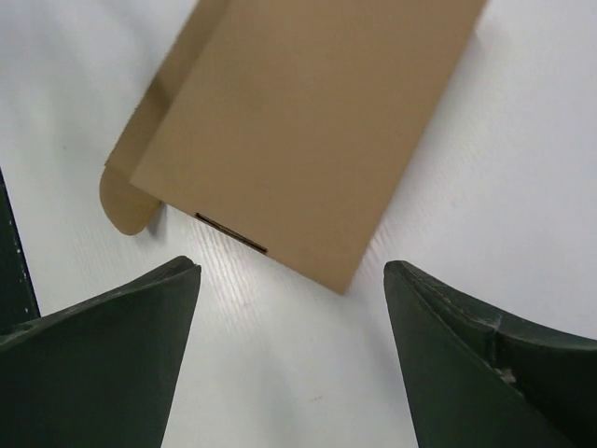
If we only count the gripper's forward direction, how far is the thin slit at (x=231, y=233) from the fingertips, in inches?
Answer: 3.2
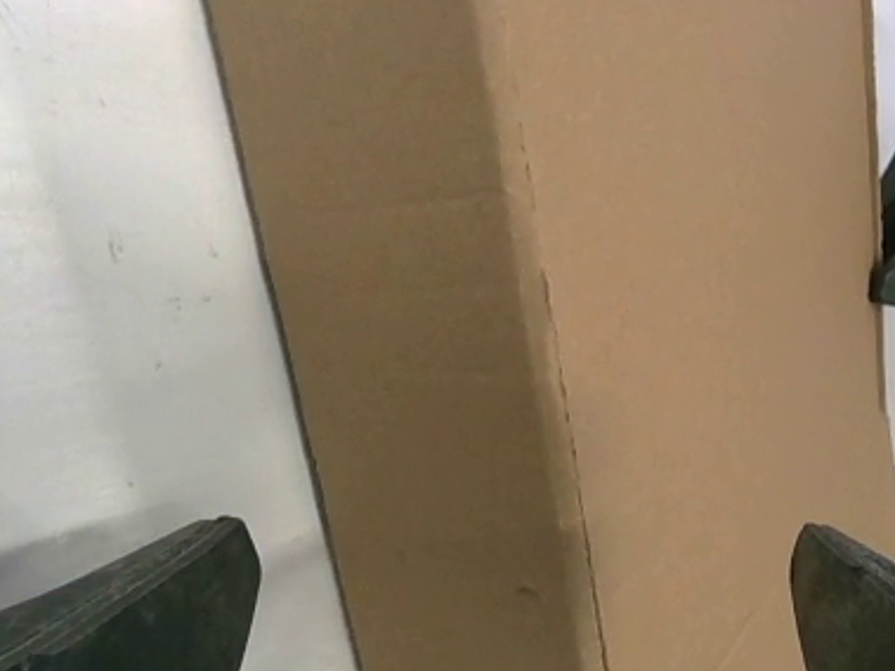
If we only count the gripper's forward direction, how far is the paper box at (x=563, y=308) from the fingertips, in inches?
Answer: 1.5
